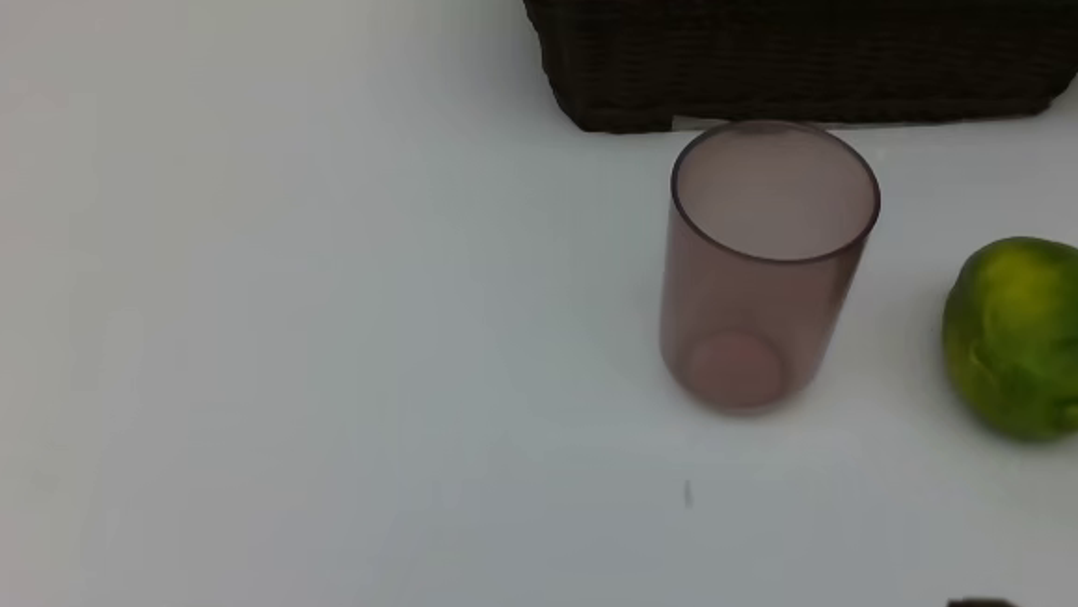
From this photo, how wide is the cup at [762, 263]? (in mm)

64 mm.

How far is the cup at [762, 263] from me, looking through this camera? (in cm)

35.5 cm.

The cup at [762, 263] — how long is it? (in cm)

10.8 cm.

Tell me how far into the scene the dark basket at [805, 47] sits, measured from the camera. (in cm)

48.5 cm.

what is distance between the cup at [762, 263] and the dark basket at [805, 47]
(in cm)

17.1 cm.

